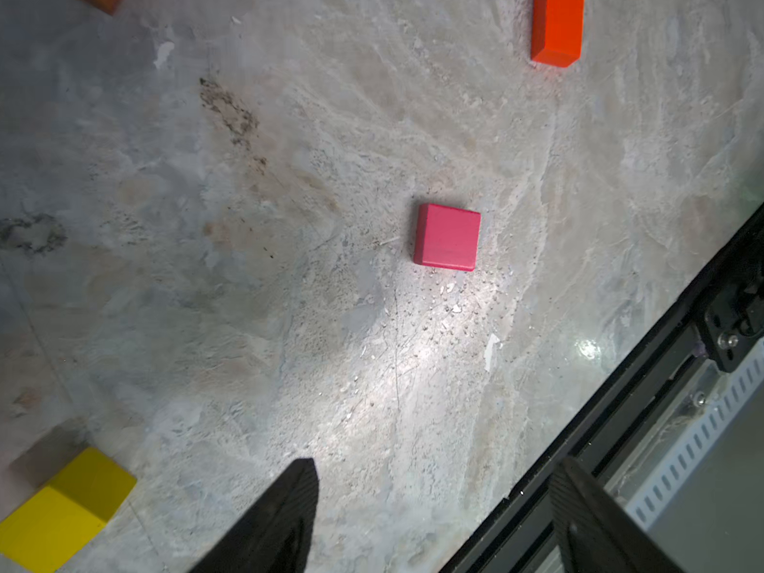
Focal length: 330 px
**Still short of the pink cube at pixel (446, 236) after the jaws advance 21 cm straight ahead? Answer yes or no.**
No.

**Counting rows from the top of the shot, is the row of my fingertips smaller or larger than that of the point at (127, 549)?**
Smaller.

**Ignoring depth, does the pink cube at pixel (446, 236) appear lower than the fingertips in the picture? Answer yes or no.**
No.

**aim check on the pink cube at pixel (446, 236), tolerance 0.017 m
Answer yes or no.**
No.

